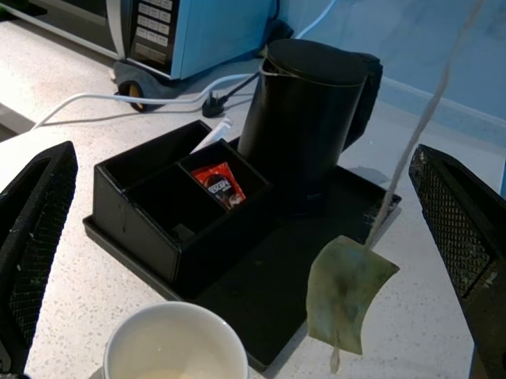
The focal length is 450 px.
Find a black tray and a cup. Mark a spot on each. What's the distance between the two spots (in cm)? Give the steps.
Black tray: pixel (254, 297), depth ≈ 43.3 cm
Cup: pixel (174, 363), depth ≈ 30.7 cm
Difference across the image ≈ 7.0 cm
Depth difference = 43.3 − 30.7 = 12.6 cm
Straight-line distance = √(difference across the image² + depth difference²) = √(7.0² + 12.6²) = 14.4 cm
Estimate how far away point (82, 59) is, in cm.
79.8
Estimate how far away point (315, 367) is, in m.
0.395
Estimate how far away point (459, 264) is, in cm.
10.2
